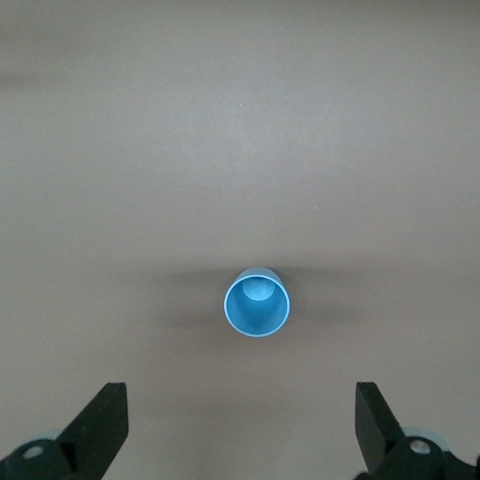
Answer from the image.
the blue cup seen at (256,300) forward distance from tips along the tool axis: 40.0 cm
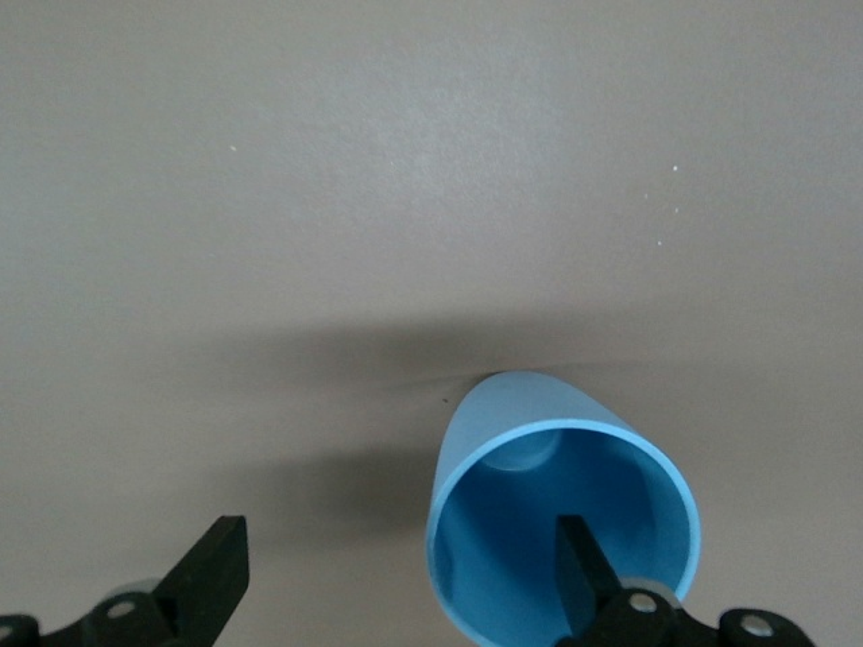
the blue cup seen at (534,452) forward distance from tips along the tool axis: 8.2 cm
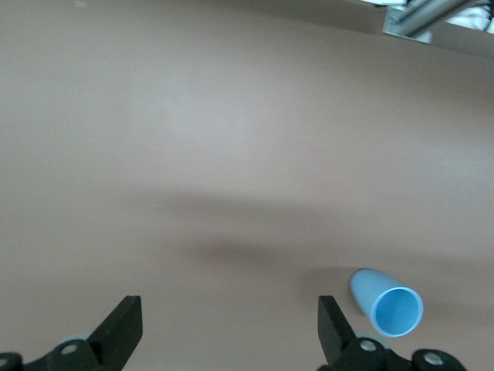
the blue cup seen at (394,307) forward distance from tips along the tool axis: 31.3 cm
